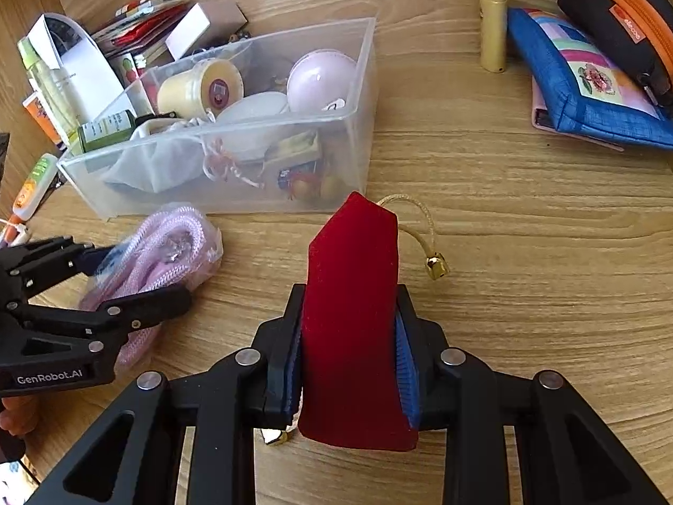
[request] Please compare the red velvet pouch located at <354, 285> and the blue pouch located at <589, 89> and say which is nearer to the camera.
[reply] the red velvet pouch
[request] how far between the red velvet pouch located at <354, 285> and the yellow tube located at <492, 26>
(in millimetres)
[reply] 282 mm
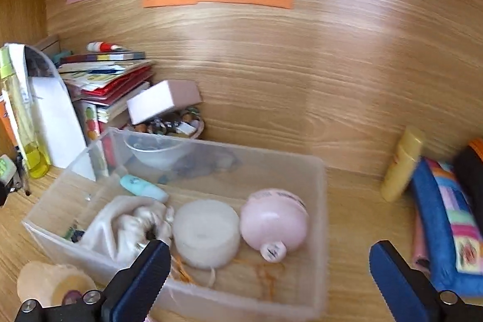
[request] Please compare the blue patchwork pouch and the yellow bottle and say which is nearer to the camera.
[reply] the blue patchwork pouch
[request] how far between the teal tube located at <144, 189> and the small bowl located at <157, 147>
(in millimetres)
[reply] 52 mm
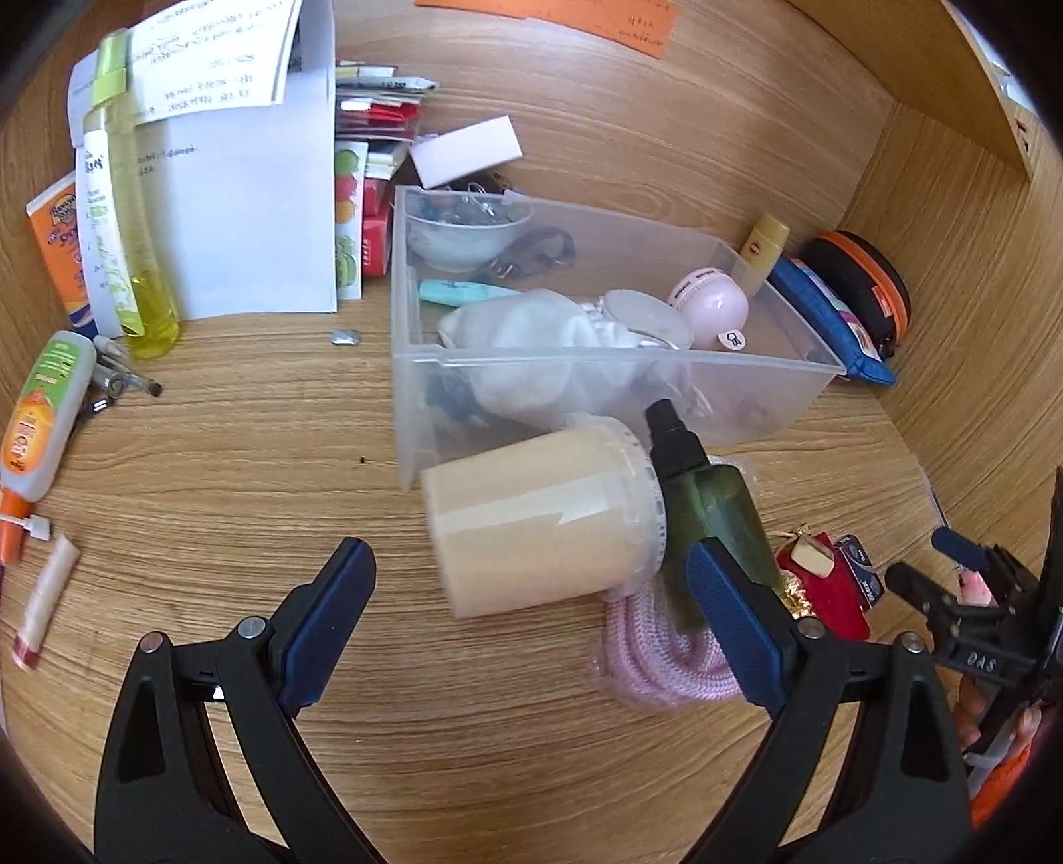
[request] Please compare the bin and the cream jar and say which is nearer to the camera.
[reply] the cream jar
[request] how far between the green spray bottle located at <714, 506> and the bin located at <751, 393>
(in millimetres)
[reply] 94 mm
